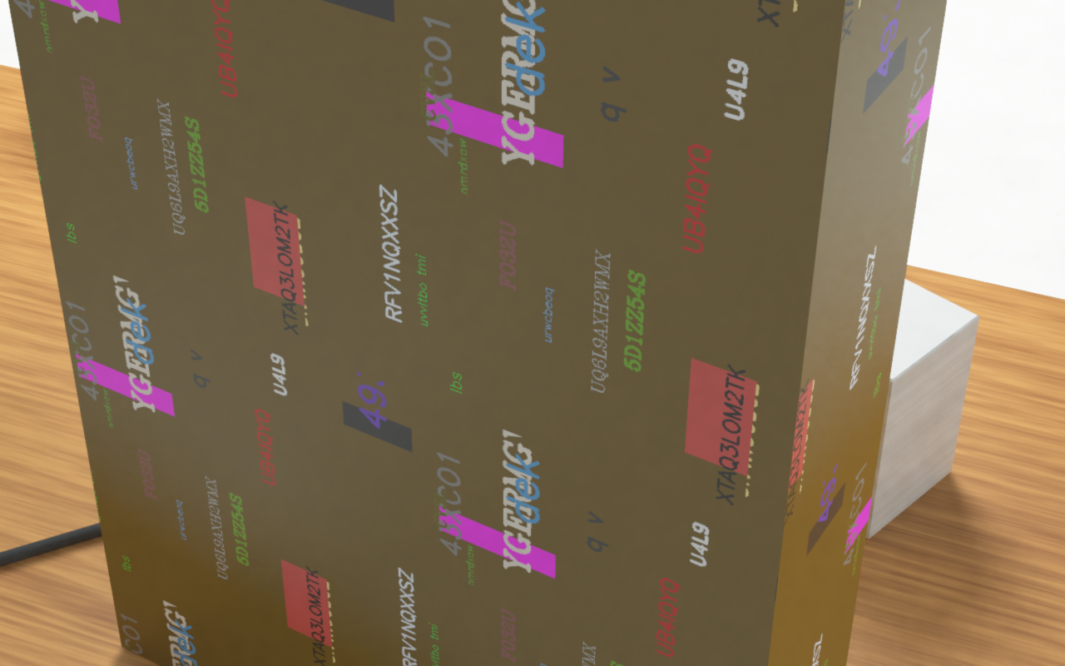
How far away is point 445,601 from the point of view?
500mm

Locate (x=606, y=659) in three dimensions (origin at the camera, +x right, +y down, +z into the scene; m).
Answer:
(0.018, 0.081, 0.478)

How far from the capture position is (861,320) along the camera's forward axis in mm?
423

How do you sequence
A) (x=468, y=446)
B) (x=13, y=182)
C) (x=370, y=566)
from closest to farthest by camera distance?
(x=468, y=446) < (x=370, y=566) < (x=13, y=182)

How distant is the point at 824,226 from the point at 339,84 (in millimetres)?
113

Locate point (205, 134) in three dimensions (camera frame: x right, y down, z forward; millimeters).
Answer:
(-76, -46, 453)

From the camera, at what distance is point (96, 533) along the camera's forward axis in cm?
63.7

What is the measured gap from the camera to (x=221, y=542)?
54.0cm

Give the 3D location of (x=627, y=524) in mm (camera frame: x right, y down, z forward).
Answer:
(22, 44, 448)

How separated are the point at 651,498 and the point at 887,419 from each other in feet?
0.626

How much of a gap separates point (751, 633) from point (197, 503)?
0.560 ft

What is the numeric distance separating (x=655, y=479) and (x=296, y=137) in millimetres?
111

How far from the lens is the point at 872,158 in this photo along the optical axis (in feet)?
1.280

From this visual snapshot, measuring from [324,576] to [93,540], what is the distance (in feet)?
0.479

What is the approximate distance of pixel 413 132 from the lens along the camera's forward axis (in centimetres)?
41.7

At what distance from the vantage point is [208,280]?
481 millimetres

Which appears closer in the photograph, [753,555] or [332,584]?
[753,555]

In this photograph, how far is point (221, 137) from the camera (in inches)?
17.73

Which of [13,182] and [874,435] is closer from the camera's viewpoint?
[874,435]

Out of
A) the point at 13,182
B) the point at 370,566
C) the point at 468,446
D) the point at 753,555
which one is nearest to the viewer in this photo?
the point at 753,555

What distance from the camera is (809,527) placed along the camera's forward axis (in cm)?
44.0

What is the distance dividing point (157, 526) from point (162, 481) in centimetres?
2.0

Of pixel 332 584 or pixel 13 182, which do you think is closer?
pixel 332 584
